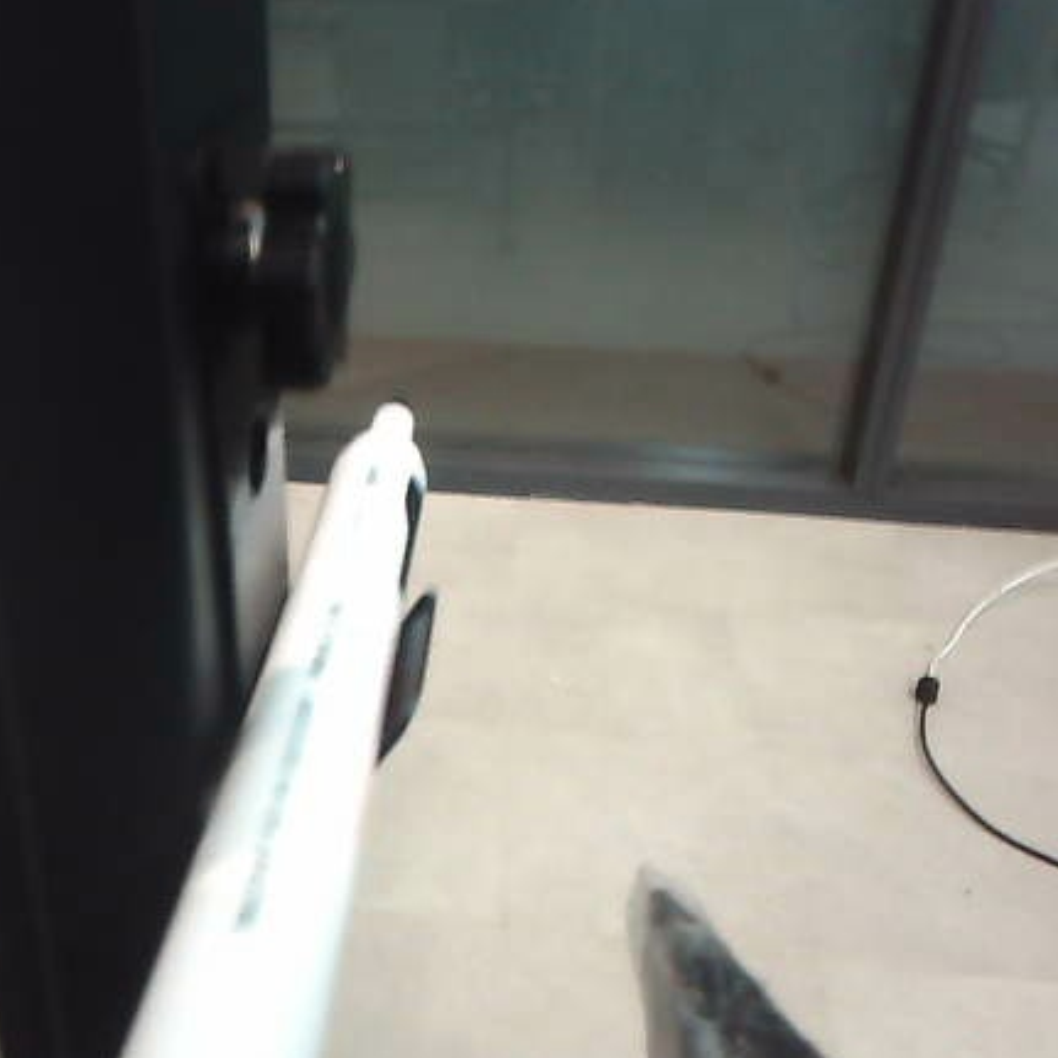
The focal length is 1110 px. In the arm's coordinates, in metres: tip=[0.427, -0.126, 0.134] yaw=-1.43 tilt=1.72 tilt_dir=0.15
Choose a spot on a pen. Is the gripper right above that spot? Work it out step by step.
Pen: pixel (308, 730)
Where the gripper would land: (263, 912)
Offset right in the image ≈ 0.002 m
Offset up in the image ≈ 0.022 m
Image right, in the arm's axes = (cos(yaw), sin(yaw)) = (cos(-1.43), sin(-1.43)) = (0.140, -0.990)
Image up, in the arm's axes = (-sin(yaw), cos(yaw)) = (0.990, 0.140)
Move = offset right × image right + offset up × image up = 0.002 × (0.140, -0.990) + 0.022 × (0.990, 0.140) = (0.022, 0.001) m
Target = tip + move = (0.427, -0.126) + (0.022, 0.001) = (0.449, -0.125) m
Length of the move = √(0.022² + 0.001²) = 0.022 m
Lined up (within 0.02 m)? 0.022 ≥ 0.02, so no
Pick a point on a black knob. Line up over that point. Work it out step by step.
Black knob: pixel (298, 261)
Where the gripper would land: (263, 912)
Offset right in the image ≈ 0.001 m
Offset up in the image ≈ 0.025 m
Image right, in the arm's axes = (cos(yaw), sin(yaw)) = (cos(-1.43), sin(-1.43)) = (0.140, -0.990)
Image up, in the arm's axes = (-sin(yaw), cos(yaw)) = (0.990, 0.140)
Move = offset right × image right + offset up × image up = 0.001 × (0.140, -0.990) + 0.025 × (0.990, 0.140) = (0.025, 0.003) m
Target = tip + move = (0.427, -0.126) + (0.025, 0.003) = (0.452, -0.123) m
Length of the move = √(0.025² + 0.003²) = 0.025 m
Lined up before the move (within 0.02 m)? 0.025 ≥ 0.02, so no
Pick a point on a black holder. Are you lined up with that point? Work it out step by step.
Black holder: pixel (403, 661)
Where the gripper would land: (263, 912)
Offset right in the image ≈ 0.012 m
Offset up in the image ≈ 0.041 m
Image right, in the arm's axes = (cos(yaw), sin(yaw)) = (cos(-1.43), sin(-1.43)) = (0.140, -0.990)
Image up, in the arm's axes = (-sin(yaw), cos(yaw)) = (0.990, 0.140)
Move = offset right × image right + offset up × image up = 0.012 × (0.140, -0.990) + 0.041 × (0.990, 0.140) = (0.042, -0.006) m
Target = tip + move = (0.427, -0.126) + (0.042, -0.006) = (0.469, -0.132) m
Length of the move = √(0.042² + (-0.006)²) = 0.042 m
Lined up (within 0.02 m)? 0.042 ≥ 0.02, so no
